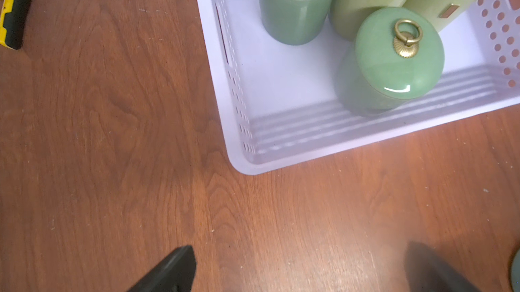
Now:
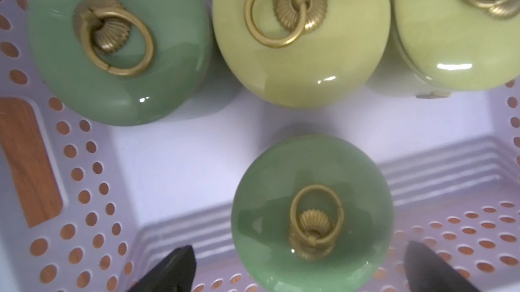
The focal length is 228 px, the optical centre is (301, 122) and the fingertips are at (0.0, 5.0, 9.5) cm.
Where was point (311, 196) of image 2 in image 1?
[402, 25]
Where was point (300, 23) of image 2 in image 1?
out of view
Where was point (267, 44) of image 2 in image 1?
out of view
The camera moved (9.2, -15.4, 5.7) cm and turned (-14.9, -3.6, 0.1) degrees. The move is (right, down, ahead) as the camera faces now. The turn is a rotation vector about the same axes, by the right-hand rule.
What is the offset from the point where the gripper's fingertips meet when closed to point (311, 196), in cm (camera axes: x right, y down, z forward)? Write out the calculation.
In image 1: (402, 25)
Lens distortion: small
Corrected for the turn = (402, 25) rotated by (14.9, 3.6, -0.1) degrees = (439, -61)
Shift in y = -61 - 196 = -257 px
Pixels from centre = -61 - 122 = -183 px
Depth = (focal length * move down - pixels from centre * move ahead) / shift = (228 * (-15.4) - (-183) * 5.7) / (-257) = (-3511.2 - (-1043.1)) / (-257) = -2468.1 / (-257) = 9.6 cm
Right of the camera: about 0.4 cm
Down from the camera: about 2.9 cm
From the fingertips = (right, down, depth) - fingertips = (0.4, 2.9, 9.6) - (0.0, 5.0, 9.5) = (0.4, -2.1, 0.1) cm
Between the fingers? no
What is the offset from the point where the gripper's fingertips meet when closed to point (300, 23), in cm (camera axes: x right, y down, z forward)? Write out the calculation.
In image 1: out of view, so can't triangulate
Depth by eye: about 9.4 cm
Right of the camera: about -0.1 cm
Down from the camera: about -3.8 cm
From the fingertips = (right, down, depth) - fingertips = (-0.1, -3.8, 9.4) - (0.0, 5.0, 9.5) = (-0.1, -8.8, -0.1) cm
Between the fingers? no
